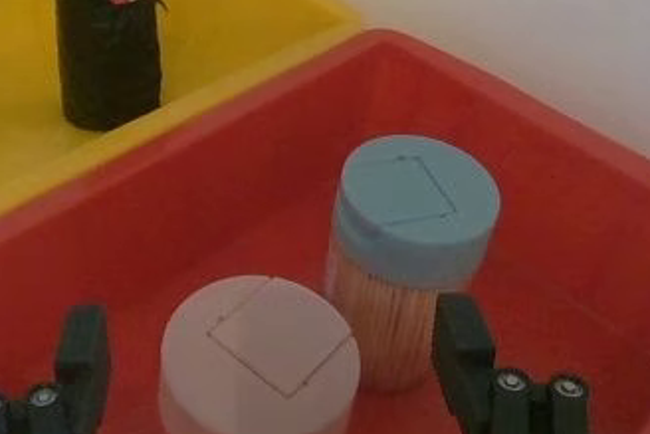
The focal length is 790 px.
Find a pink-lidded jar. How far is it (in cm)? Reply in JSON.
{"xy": [272, 347], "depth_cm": 19.4}
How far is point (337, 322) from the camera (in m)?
0.20
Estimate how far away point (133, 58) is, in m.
0.36
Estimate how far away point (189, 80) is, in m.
0.41
